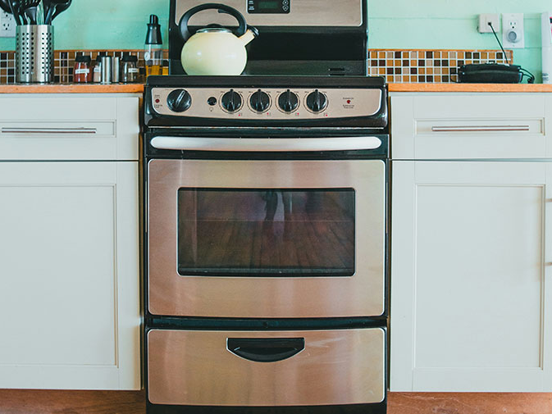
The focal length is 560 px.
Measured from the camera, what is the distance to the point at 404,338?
4.90 ft

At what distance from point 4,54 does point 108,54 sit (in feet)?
1.27

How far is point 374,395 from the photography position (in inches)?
57.8

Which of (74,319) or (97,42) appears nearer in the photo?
(74,319)

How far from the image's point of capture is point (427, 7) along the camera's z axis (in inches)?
80.6

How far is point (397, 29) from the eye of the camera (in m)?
2.05

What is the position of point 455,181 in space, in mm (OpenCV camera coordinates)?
(473, -67, 1473)

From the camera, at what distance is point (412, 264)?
148 cm

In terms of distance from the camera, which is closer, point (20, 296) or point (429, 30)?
point (20, 296)

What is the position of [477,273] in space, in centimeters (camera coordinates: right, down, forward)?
(54, 18, 149)

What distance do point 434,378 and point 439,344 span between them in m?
0.09

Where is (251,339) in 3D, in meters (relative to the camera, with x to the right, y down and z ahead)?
(-0.06, 0.34, 1.46)

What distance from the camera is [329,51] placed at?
1.91 metres

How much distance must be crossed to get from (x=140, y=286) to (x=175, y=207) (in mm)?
239

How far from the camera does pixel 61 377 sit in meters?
1.50

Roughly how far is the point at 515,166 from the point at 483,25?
31.2 inches

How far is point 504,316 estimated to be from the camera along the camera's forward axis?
149 centimetres

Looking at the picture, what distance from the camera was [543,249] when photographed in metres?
1.48

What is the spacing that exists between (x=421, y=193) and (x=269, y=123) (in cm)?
44

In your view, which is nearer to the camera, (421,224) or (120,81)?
(421,224)

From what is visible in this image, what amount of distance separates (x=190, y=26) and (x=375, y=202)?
908 mm
